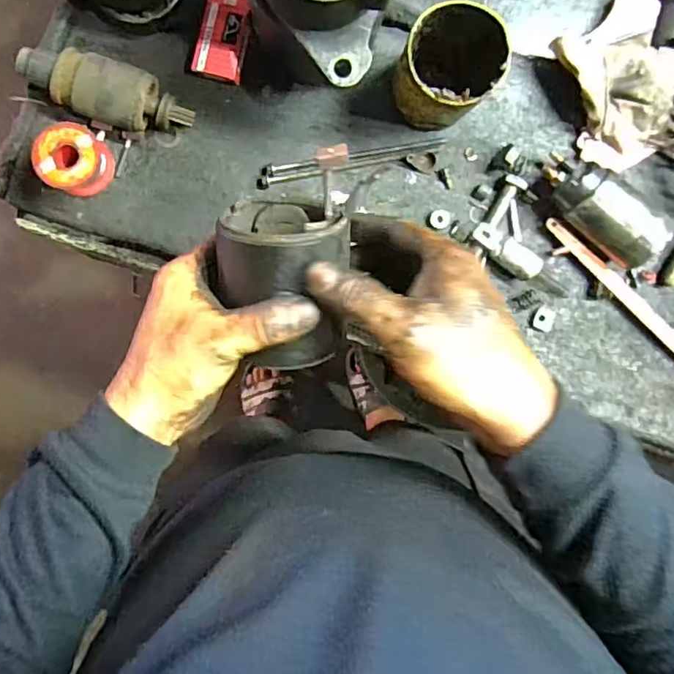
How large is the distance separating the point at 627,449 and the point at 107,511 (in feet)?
0.889

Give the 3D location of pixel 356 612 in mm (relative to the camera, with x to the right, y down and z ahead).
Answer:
(7, 111, 262)

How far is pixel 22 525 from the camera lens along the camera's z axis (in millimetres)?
300

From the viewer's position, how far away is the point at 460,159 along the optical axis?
507mm

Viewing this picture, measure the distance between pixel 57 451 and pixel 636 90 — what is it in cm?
50.1

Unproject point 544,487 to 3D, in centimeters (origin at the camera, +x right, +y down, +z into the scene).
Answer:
(10.0, 7.0, 30.4)

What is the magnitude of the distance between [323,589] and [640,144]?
444 mm

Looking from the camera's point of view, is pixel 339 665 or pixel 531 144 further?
pixel 531 144

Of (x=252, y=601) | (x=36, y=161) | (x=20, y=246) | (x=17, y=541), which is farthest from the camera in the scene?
(x=20, y=246)

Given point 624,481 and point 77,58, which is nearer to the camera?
point 624,481

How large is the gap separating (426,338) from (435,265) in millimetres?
45

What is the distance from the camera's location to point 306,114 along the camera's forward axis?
49.8 centimetres

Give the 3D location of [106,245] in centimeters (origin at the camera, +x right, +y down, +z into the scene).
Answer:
(-21.3, -8.6, 50.8)

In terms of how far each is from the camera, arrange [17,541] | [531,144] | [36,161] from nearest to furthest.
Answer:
[17,541] < [36,161] < [531,144]

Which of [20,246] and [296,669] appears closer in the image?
[296,669]

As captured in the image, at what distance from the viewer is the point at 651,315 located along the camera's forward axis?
0.524 meters

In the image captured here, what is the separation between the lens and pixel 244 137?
49.9 centimetres

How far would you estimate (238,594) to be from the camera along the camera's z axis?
0.899 feet

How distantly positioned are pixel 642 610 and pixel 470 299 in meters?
0.162

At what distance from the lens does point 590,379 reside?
535mm

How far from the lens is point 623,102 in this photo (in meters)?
0.482

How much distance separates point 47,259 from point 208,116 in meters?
0.911

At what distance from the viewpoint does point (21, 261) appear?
1198 mm
